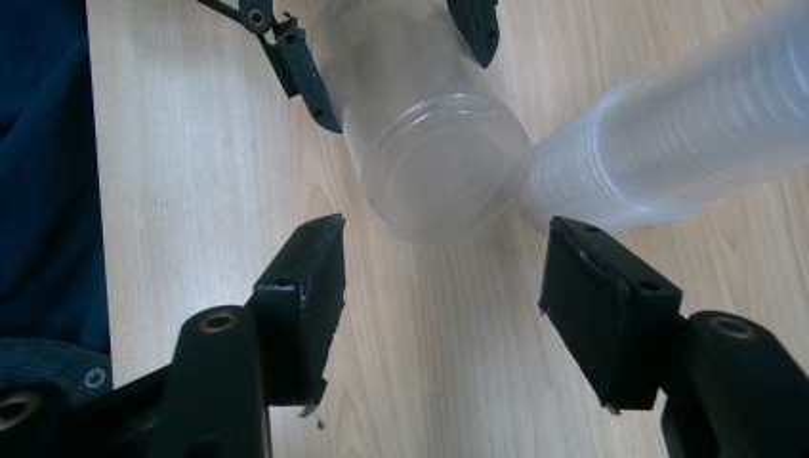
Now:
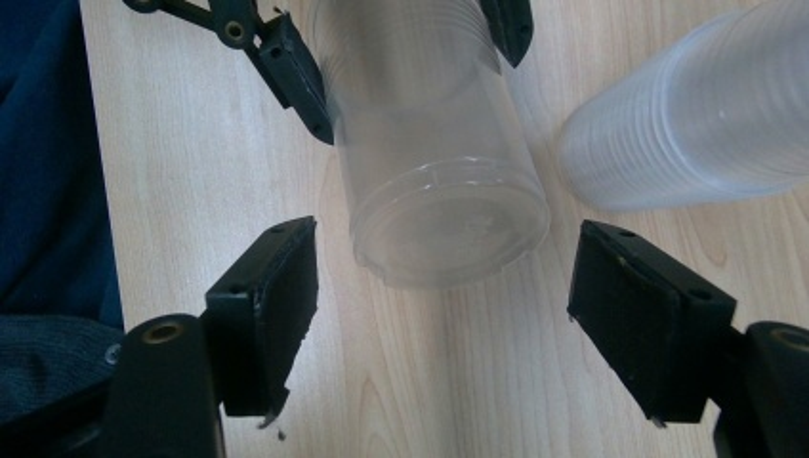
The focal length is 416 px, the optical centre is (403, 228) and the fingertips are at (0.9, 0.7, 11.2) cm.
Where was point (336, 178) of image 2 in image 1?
[319, 207]
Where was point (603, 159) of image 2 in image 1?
[554, 193]
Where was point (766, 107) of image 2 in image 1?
[668, 147]
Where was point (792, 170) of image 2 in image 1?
[699, 197]
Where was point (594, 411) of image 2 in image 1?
[556, 423]
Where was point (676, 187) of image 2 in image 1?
[614, 215]
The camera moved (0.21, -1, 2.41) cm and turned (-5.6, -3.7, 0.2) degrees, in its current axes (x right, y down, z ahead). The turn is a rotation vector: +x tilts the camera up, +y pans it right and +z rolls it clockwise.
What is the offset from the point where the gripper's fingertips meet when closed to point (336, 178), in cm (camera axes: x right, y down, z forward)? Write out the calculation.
In image 1: (319, 207)
Lens distortion: small
Corrected for the turn = (319, 207) rotated by (5.6, 3.7, -0.2) degrees = (346, 167)
Shift in y = 167 - 178 = -11 px
Pixels from centre = 167 - 228 = -61 px
Depth = (focal length · move down - pixels from centre · move ahead) / shift = (416 · (-1) - (-61) · 2.41) / (-11) = (-416 - (-147.01)) / (-11) = -268.99 / (-11) = 24.5 cm
Right of the camera = (x - centre x) · depth / focal length = (336 - 403) · 24.5 / 416 = -3.9 cm
Down from the camera = (y - centre y) · depth / focal length = (178 - 228) · 24.5 / 416 = -2.9 cm
From the fingertips = (right, down, depth) - fingertips = (-3.9, -2.9, 24.5) - (0.9, 0.7, 11.2) = (-4.8, -3.6, 13.3) cm
Between the fingers? no
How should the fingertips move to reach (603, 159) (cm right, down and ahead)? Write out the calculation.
In image 1: (554, 193)
Lens distortion: small, but the point shifts too little to triangulate reliably
Depth by eye ≈ 20.1 cm
Right of the camera = (x - centre x) · depth / focal length = (603 - 403) · 20.1 / 416 = 9.7 cm
Down from the camera = (y - centre y) · depth / focal length = (159 - 228) · 20.1 / 416 = -3.3 cm
From the fingertips = (right, down, depth) - fingertips = (9.7, -3.3, 20.1) - (0.9, 0.7, 11.2) = (8.8, -4.0, 8.9) cm
Between the fingers? no
